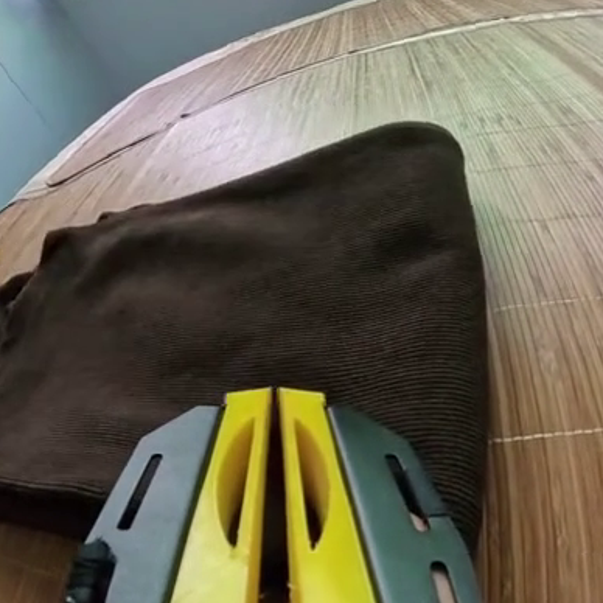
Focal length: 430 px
Question: Ranking the surface at (431, 213) and the surface at (470, 338) by distance from the camera, which comes out farther?
Answer: surface at (431, 213)

Question: Is it the surface at (456, 417) or the surface at (101, 300) that's farther from the camera?
Answer: surface at (101, 300)

Question: When you look at this photo, can you tell me which of the two, the surface at (311, 121) or the surface at (358, 252), is positioned farther away from the camera that took it?
Answer: surface at (311, 121)

